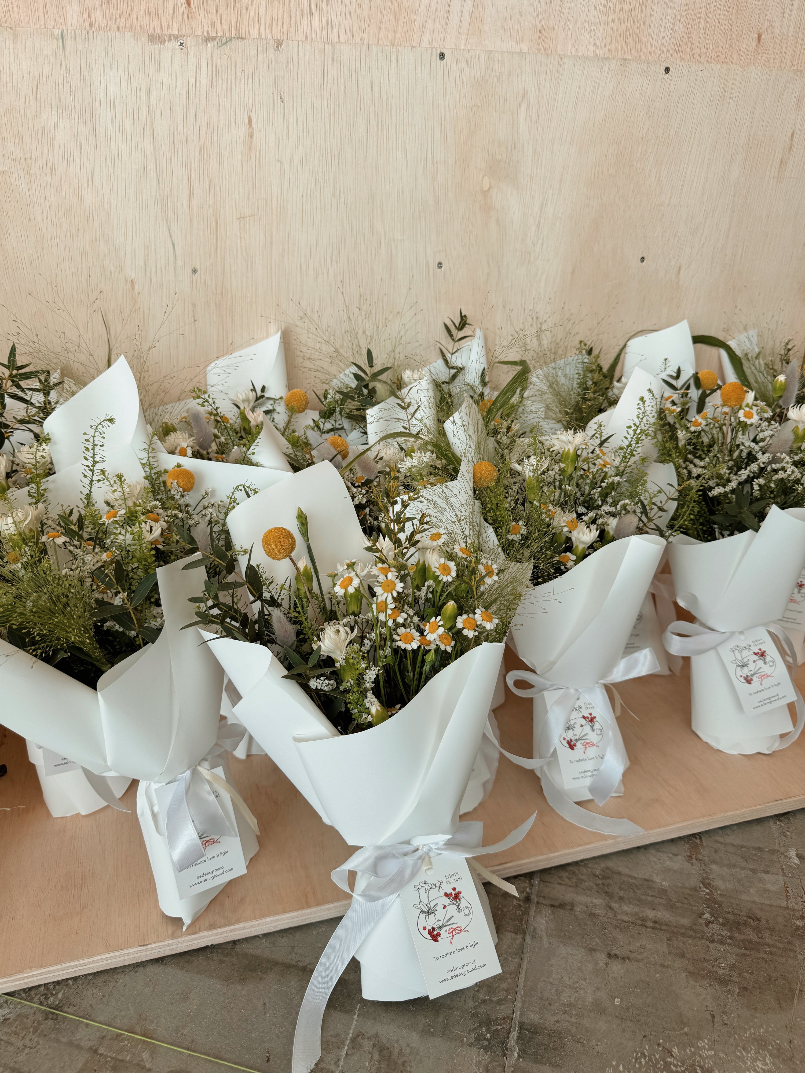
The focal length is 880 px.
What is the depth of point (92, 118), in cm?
69.9
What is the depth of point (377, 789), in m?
0.539
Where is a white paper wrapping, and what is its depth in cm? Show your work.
Location: (374, 771)
Endpoints: (264, 648), (425, 993)
Span in the image = √((425 − 264)² + (993 − 648)²) = 381 px
Actual span ≈ 23.6 cm
Depth = focal length × actual span / span in the image = 880 × 23.6 / 381 = 54.5 cm
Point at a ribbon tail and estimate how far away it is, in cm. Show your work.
Location: (584, 815)
Endpoints: (542, 791), (642, 834)
Span in the image = √((642 − 542)² + (834 − 791)²) = 109 px
Actual span ≈ 8.6 cm
Depth = focal length × actual span / span in the image = 880 × 8.6 / 109 = 69.4 cm
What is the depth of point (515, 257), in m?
0.834
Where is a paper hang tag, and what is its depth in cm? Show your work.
Location: (449, 926)
Endpoints: (435, 854), (461, 988)
Span in the image = √((461 − 435)² + (988 − 854)²) = 136 px
Actual span ≈ 9.0 cm
Depth = focal length × actual span / span in the image = 880 × 9.0 / 136 = 58.2 cm
